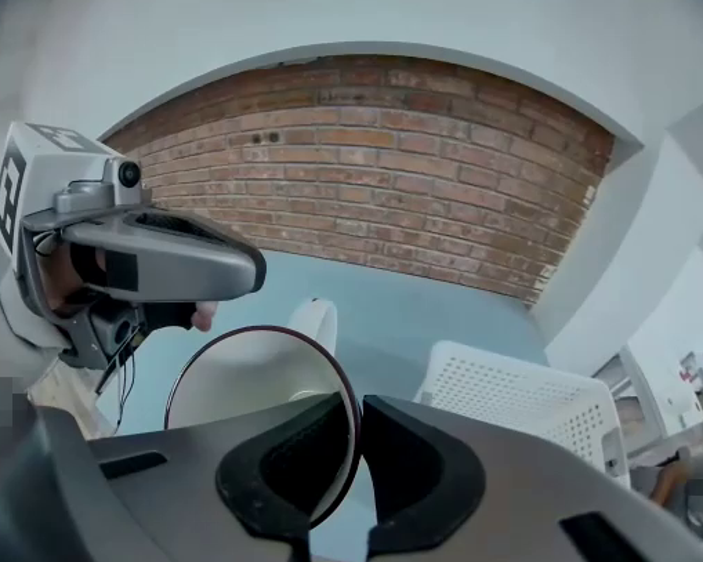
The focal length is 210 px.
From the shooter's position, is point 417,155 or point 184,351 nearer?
point 184,351

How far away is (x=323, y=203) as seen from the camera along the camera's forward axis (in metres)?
0.700

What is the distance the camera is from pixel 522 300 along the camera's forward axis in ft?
2.288

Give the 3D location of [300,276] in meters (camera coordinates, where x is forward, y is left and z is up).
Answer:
(0.734, 0.183, 0.015)

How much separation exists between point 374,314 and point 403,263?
9.92 inches

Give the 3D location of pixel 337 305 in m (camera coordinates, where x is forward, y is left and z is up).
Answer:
(0.630, 0.042, -0.076)

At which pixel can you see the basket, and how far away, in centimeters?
(522, 399), 27.1 centimeters

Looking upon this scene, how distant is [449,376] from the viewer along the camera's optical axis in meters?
0.302

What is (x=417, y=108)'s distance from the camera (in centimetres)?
46.5

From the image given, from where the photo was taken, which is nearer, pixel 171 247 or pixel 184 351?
pixel 171 247

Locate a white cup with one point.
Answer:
(252, 377)

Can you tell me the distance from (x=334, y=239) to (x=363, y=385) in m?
0.522

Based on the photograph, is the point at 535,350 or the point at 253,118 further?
the point at 253,118

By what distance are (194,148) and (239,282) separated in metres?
0.993

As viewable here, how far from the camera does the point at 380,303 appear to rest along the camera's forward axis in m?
0.649

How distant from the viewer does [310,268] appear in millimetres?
778

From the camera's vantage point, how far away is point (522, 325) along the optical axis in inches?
23.21

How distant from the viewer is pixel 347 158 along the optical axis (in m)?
0.595

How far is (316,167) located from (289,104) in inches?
8.74
